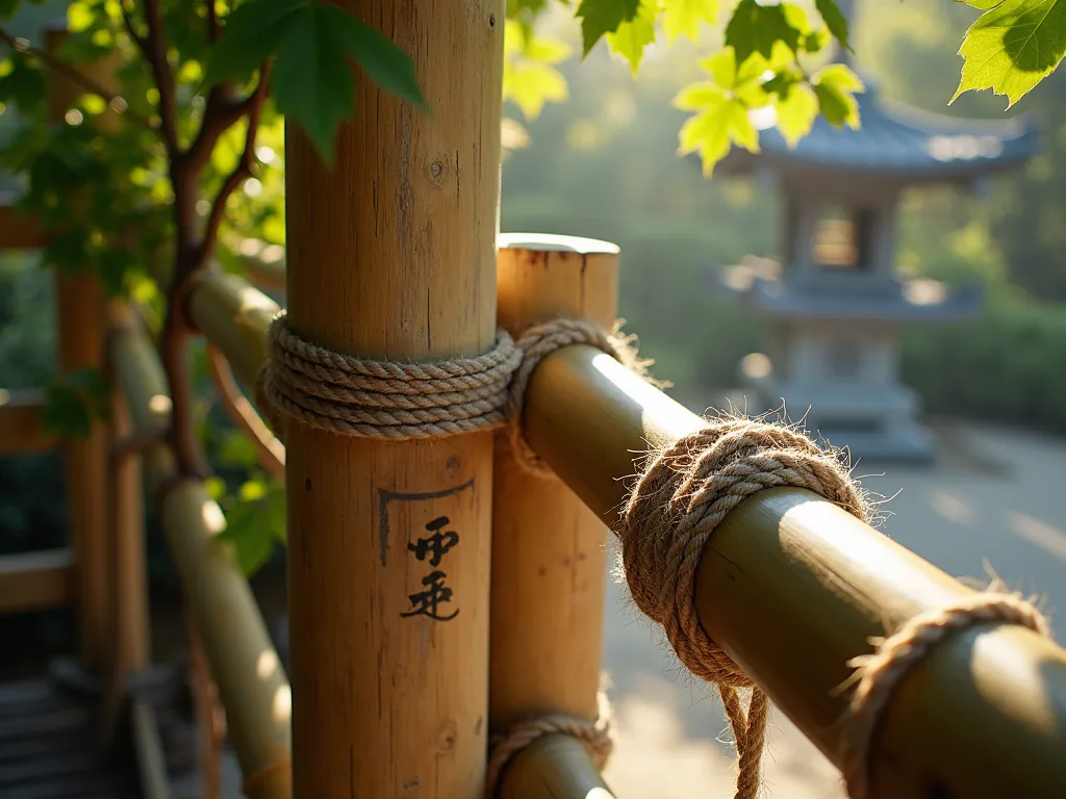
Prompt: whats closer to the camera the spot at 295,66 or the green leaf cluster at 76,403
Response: The spot at 295,66

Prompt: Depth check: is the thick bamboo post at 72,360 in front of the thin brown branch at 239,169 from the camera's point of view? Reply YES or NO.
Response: NO

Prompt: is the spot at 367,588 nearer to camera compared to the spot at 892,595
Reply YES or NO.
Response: NO

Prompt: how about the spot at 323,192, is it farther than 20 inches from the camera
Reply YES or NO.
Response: YES

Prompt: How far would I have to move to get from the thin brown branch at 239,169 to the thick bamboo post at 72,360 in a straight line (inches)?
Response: 29.6 inches

